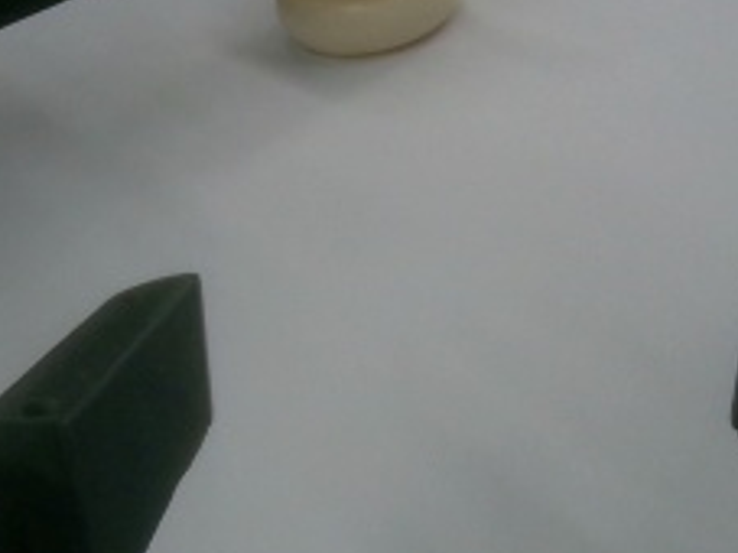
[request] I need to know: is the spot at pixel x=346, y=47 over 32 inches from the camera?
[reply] No.
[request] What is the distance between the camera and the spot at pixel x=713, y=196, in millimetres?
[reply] 254
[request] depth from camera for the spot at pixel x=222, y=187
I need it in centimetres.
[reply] 31.6
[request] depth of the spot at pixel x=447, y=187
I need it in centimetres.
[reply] 28.7
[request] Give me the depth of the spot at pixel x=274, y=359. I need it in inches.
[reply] 9.5
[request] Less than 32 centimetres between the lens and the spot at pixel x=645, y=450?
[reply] Yes.
